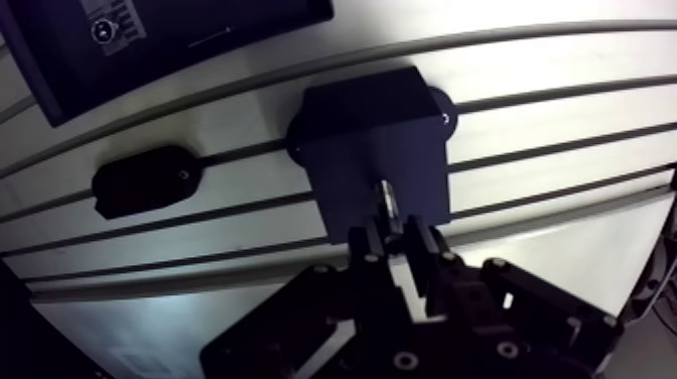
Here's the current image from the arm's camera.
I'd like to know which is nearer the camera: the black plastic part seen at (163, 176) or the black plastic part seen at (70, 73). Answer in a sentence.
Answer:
Pretty sure it's the black plastic part seen at (70, 73).
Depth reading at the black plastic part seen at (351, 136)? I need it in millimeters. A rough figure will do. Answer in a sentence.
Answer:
The black plastic part seen at (351, 136) sits about 189 mm away.
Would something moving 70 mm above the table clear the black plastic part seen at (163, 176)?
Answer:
yes
